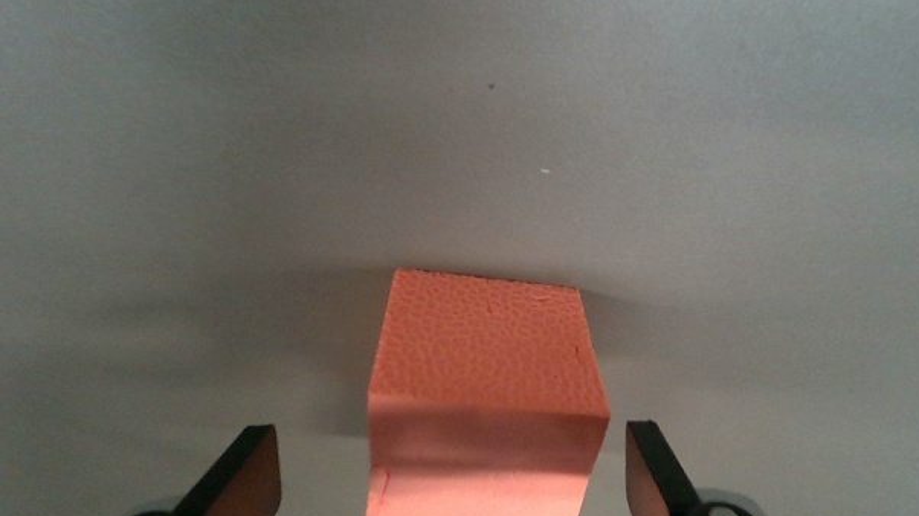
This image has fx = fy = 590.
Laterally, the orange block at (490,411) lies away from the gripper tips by 1.0 centimeters right.
